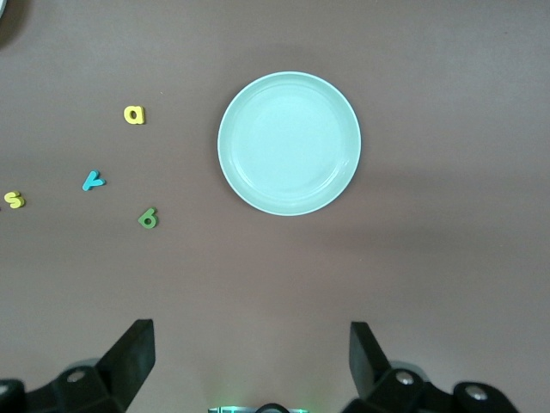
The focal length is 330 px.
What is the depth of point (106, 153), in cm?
48.7
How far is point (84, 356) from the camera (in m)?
0.603
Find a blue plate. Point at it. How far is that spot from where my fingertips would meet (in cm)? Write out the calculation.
Where the fingertips would meet: at (255, 329), depth ≈ 16.4 cm
Blue plate: at (289, 138), depth ≈ 47.6 cm
Forward = object depth - fingertip depth = 47.6 - 16.4 = 31.2 cm
Right of the fingertips ≈ 2.8 cm
Down from the fingertips ≈ -15.9 cm
Distance = sqrt(forward^2 + right^2 + down^2) = sqrt(31.2^2 + 2.8^2 + (-15.9)^2) = 35.1 cm
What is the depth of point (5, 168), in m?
0.493
